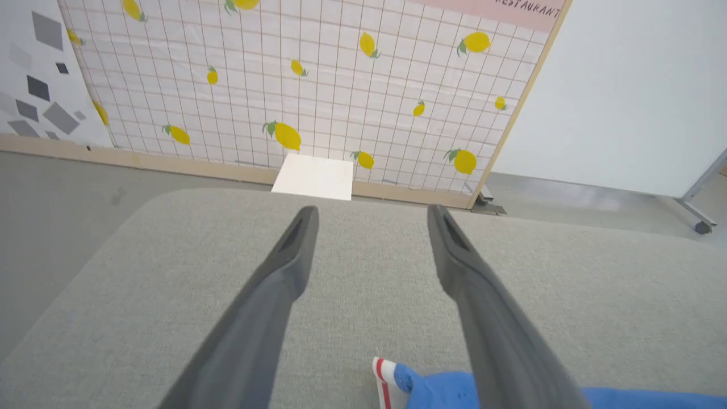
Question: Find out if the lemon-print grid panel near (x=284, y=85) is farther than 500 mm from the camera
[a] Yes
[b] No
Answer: a

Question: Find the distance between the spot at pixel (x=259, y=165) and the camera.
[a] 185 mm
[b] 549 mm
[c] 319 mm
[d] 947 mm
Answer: d

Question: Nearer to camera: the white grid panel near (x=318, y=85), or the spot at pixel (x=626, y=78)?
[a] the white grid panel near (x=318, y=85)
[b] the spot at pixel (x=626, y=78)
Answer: a

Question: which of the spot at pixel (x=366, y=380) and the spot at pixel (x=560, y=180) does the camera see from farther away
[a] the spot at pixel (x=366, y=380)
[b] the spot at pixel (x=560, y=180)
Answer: b

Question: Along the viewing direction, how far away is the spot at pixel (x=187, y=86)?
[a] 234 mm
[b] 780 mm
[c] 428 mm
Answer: b

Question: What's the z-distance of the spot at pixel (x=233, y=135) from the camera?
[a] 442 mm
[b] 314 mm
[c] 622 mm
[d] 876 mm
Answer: d

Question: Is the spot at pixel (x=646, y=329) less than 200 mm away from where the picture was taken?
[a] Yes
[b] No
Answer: b

